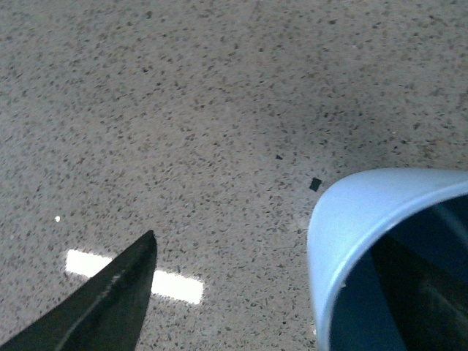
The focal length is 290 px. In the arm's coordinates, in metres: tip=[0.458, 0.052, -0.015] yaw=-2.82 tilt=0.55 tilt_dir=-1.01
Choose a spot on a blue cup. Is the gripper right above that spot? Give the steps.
Blue cup: at (344, 227)
Spot straight below the gripper: (264, 218)
Offset right in the image: about 0.024 m
Offset up in the image: about 0.009 m, after correcting for the viewing angle (in raw pixels, the point is below the landing spot)
Image right, in the arm's axes = (cos(yaw), sin(yaw)) = (cos(-2.82), sin(-2.82)) = (-0.949, -0.316)
Image up, in the arm's axes = (-sin(yaw), cos(yaw)) = (0.316, -0.949)
Move = offset right * image right + offset up * image up = 0.024 * (-0.949, -0.316) + 0.009 * (0.316, -0.949) = (-0.020, -0.016) m
New position = tip + move = (0.458, 0.052) + (-0.020, -0.016) = (0.438, 0.036) m
Length of the move = sqrt((-0.020)^2 + (-0.016)^2) = 0.026 m
Lined up (within 0.02 m)? 0.026 >= 0.02, so no
